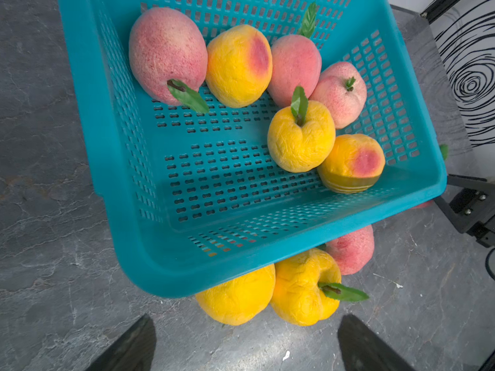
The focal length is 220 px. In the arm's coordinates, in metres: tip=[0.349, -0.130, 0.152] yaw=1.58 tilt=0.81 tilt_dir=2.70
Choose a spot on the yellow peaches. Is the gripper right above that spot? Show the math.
Yellow peaches: pixel (237, 300)
Going straight down, the gripper lands at: (197, 293)
Offset right in the picture: about 0.028 m
Offset up in the picture: about -0.004 m
Picture right, in the arm's axes = (cos(yaw), sin(yaw)) = (cos(1.58), sin(1.58)) = (-0.009, 1.000)
Picture up, in the arm's axes = (-sin(yaw), cos(yaw)) = (-1.000, -0.009)
Move = offset right * picture right + offset up * picture up = 0.028 * (-0.009, 1.000) + (-0.004) * (-1.000, -0.009) = (0.004, 0.028) m
Goal = tip + move = (0.349, -0.130) + (0.004, 0.028) = (0.353, -0.102) m
Length of the move = sqrt(0.004^2 + 0.028^2) = 0.028 m
Lined up (within 0.02 m)? 0.028 >= 0.02, so no
